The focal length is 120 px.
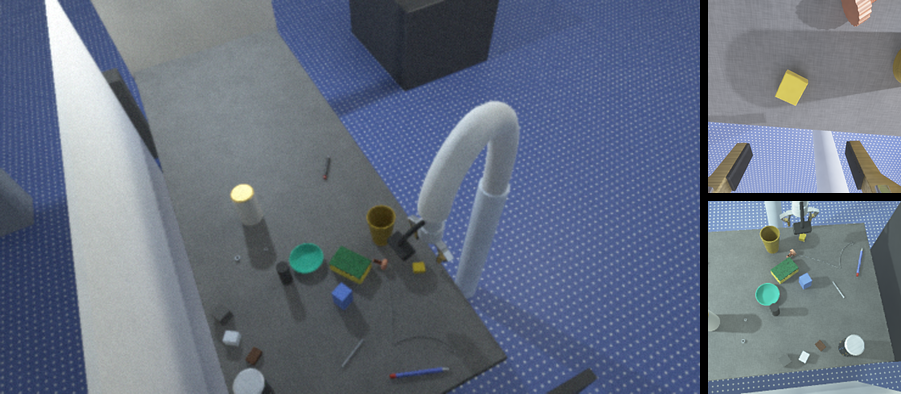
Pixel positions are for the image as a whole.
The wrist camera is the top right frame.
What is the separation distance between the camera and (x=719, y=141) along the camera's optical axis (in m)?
1.060

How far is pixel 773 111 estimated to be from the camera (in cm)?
15.2

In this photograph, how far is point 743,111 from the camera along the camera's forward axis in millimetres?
153

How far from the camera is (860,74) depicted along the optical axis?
5.20 inches

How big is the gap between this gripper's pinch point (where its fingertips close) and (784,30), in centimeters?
11.0

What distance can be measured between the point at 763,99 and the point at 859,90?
11.8 cm

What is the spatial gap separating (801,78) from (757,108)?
0.235ft

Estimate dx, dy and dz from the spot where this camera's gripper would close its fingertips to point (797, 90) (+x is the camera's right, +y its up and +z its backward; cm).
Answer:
(-0.3, 5.0, -2.7)

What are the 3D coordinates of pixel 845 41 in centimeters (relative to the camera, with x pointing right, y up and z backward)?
(4.2, 5.6, -11.8)

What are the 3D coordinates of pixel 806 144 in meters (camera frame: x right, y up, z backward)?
(0.016, -0.436, -1.069)

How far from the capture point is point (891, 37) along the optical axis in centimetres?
11.7

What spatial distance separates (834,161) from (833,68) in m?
0.358

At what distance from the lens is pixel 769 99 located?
0.478 ft

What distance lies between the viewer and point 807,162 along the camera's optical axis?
1.169 metres

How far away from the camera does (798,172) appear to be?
1232 mm

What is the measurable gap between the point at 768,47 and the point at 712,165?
1.586m

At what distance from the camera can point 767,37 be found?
11.8cm

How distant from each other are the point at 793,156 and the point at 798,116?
1.128 metres

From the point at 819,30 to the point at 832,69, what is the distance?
0.137 feet

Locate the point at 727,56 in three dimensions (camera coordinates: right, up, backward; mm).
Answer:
(-82, 43, -125)
